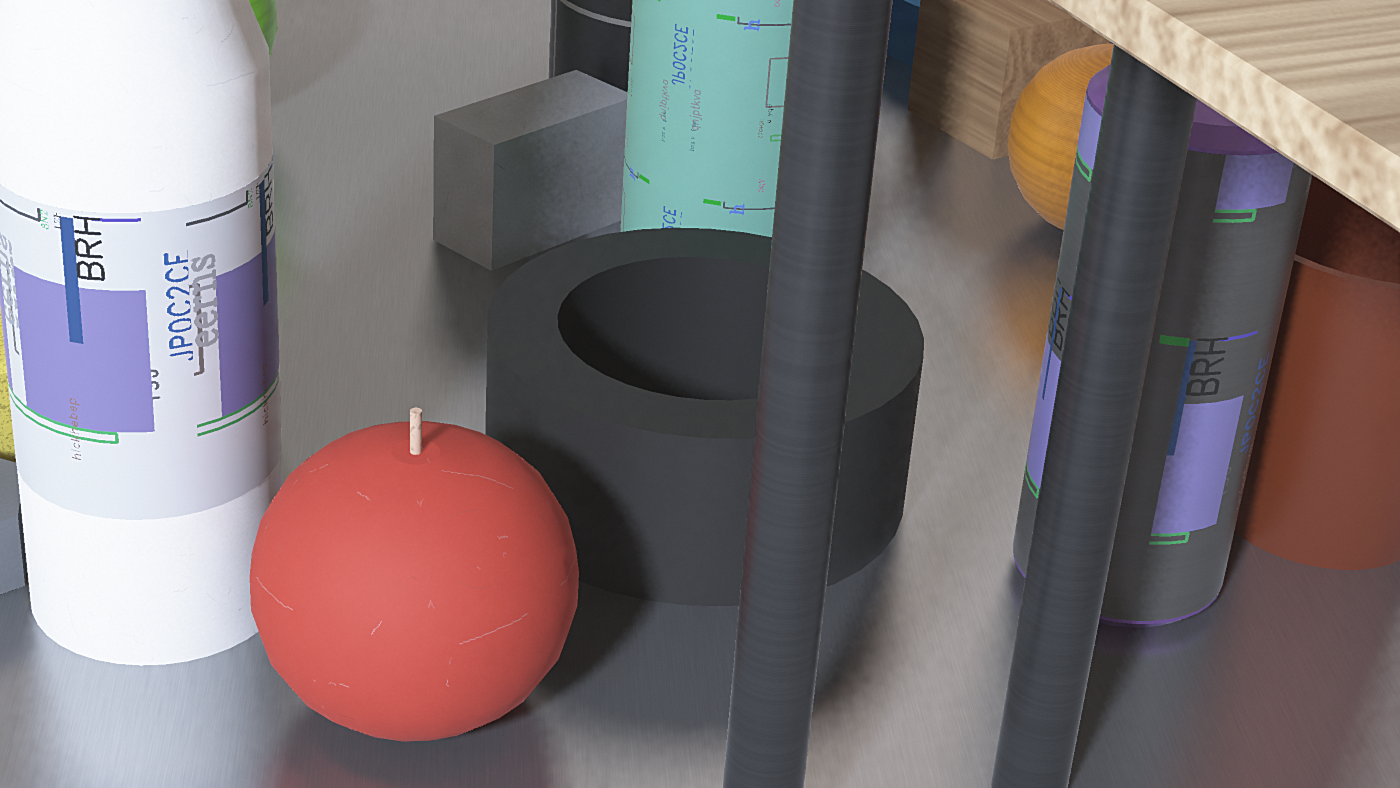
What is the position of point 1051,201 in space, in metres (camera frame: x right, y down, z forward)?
(0.112, -0.062, 0.728)

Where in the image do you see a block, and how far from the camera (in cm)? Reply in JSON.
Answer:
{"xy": [985, 63], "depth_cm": 79.1}

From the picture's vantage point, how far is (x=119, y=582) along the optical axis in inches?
20.09

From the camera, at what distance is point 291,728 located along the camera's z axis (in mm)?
506

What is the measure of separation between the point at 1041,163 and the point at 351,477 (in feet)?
1.045

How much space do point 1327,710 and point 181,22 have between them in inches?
11.95

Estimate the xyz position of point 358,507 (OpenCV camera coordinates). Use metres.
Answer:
(-0.071, 0.024, 0.472)

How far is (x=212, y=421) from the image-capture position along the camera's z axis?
49.7 cm

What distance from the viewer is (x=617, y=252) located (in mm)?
612

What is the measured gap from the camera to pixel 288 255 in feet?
2.304

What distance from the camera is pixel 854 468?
1.814 ft

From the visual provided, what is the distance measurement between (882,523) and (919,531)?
20mm

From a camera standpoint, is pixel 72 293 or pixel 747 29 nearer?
pixel 72 293

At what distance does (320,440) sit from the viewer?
2.004 ft

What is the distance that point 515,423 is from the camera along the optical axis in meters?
0.559

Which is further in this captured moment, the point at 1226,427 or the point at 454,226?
the point at 454,226

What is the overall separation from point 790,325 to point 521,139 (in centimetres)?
29.8

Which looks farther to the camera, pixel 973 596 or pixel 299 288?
pixel 299 288
